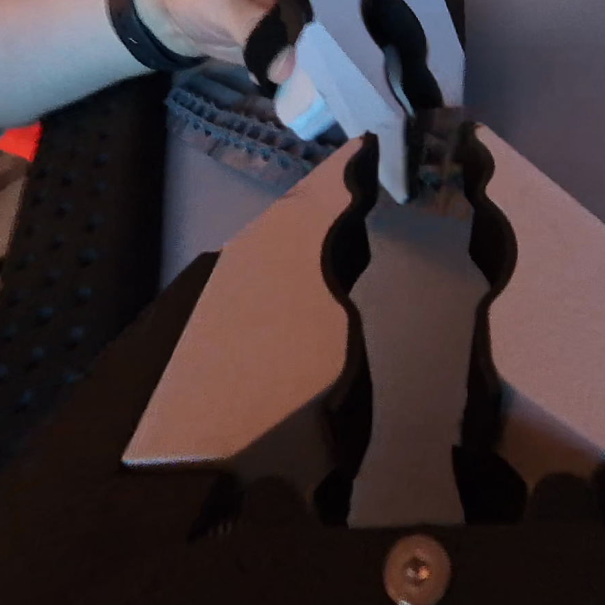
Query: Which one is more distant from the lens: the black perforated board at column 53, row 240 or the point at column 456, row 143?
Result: The black perforated board at column 53, row 240
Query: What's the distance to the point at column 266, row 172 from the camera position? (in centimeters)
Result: 27.4cm
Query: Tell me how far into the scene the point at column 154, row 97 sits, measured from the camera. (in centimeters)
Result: 35.0cm
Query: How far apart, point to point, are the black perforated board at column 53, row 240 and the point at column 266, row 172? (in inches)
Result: 4.9in
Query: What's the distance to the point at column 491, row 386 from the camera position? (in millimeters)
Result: 72mm
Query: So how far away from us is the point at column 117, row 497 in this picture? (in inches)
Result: 2.8in
